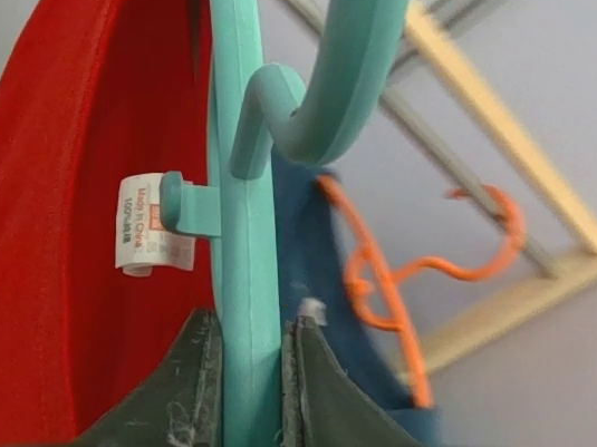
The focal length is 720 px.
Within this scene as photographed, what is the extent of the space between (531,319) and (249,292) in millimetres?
584

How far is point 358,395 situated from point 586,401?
2.005 ft

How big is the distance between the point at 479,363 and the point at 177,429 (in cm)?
63.5

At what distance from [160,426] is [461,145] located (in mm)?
607

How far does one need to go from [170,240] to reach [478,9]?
22.50 inches

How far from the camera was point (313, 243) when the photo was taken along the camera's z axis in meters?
0.489

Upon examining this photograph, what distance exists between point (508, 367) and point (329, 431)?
2.055 feet

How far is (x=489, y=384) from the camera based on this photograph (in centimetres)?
67.7

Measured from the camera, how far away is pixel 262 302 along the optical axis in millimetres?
121

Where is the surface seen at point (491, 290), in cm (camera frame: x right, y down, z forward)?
(18.2, 6.4, 69.1)

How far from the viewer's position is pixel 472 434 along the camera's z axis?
0.684 metres

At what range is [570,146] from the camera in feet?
2.089

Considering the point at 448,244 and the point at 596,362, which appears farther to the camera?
the point at 448,244

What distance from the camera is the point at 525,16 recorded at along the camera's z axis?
640mm

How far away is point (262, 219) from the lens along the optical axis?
0.130 meters

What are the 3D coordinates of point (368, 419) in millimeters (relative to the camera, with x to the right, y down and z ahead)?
(8, 24, 86)

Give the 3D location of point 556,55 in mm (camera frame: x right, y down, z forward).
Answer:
(222, -145, 634)

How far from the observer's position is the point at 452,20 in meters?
0.646

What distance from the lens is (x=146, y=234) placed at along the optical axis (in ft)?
0.446
